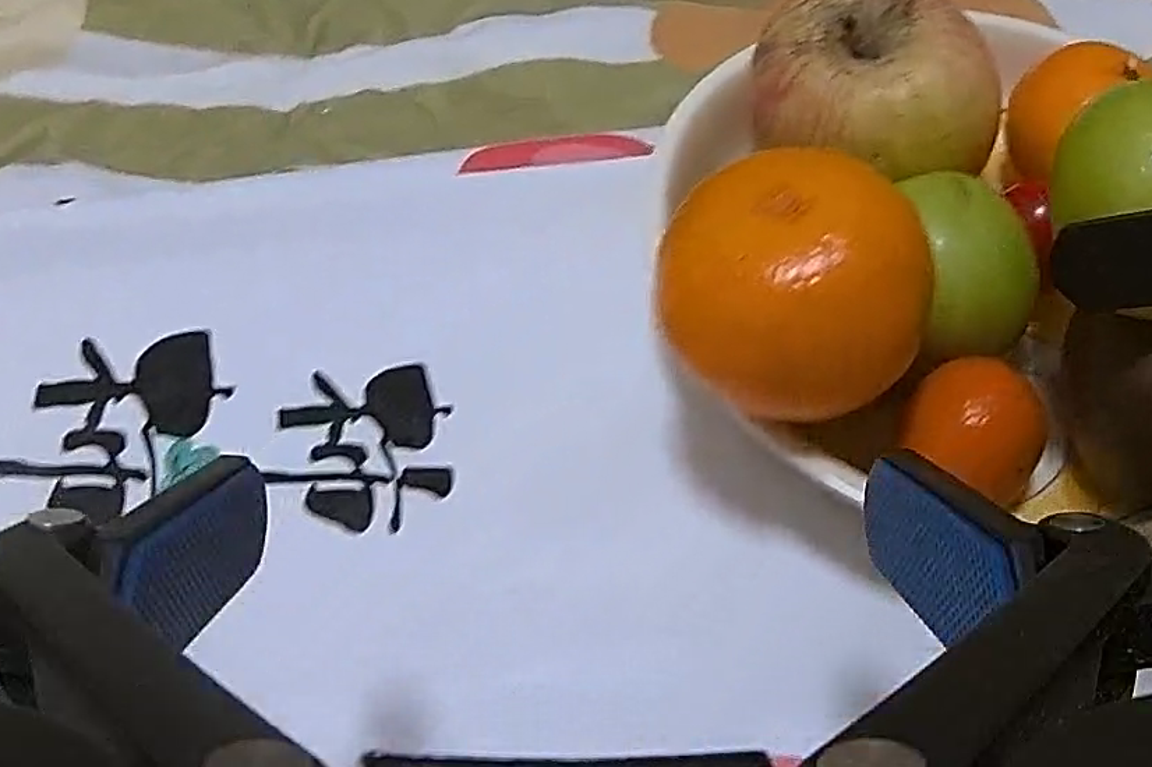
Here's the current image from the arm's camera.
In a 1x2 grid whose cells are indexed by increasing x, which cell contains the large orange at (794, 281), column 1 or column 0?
Column 1.

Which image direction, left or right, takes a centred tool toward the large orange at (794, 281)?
Right.

